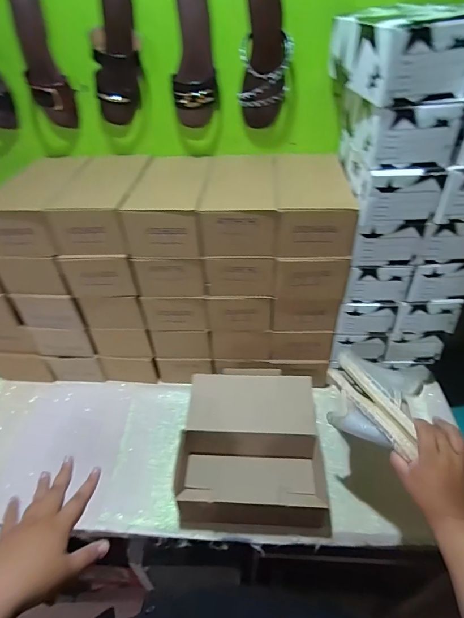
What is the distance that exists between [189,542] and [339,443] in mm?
370

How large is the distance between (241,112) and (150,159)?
236 mm

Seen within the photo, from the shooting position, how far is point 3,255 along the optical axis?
0.742 metres

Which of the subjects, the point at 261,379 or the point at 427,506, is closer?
the point at 427,506

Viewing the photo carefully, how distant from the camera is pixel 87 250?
0.714 m

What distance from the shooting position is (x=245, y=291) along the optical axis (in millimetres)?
753

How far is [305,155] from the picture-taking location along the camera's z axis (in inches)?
31.91

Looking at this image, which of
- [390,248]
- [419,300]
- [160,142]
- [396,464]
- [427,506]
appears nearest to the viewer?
[427,506]

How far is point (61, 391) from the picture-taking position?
969 millimetres

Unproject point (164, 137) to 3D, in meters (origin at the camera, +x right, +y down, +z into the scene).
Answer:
(-0.152, -0.388, 0.824)

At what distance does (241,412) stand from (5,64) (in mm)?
861

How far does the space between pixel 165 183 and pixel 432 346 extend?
689mm

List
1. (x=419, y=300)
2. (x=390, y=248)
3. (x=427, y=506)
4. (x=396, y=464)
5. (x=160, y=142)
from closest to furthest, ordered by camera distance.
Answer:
(x=427, y=506), (x=396, y=464), (x=390, y=248), (x=419, y=300), (x=160, y=142)

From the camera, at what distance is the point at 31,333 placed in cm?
87.9

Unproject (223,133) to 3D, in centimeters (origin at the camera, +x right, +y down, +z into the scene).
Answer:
(-1.9, -38.8, 80.6)

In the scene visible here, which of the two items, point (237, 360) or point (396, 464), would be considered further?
point (237, 360)

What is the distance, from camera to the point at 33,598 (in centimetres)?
37.0

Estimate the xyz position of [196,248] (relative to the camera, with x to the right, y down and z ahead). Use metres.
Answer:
(-0.067, -0.114, 0.692)

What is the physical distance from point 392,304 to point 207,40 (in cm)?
63.8

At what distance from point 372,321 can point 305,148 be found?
0.407m

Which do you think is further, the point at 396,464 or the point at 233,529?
the point at 233,529

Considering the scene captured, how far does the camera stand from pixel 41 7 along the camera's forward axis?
68.2 centimetres

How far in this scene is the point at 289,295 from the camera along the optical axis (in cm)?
74.8
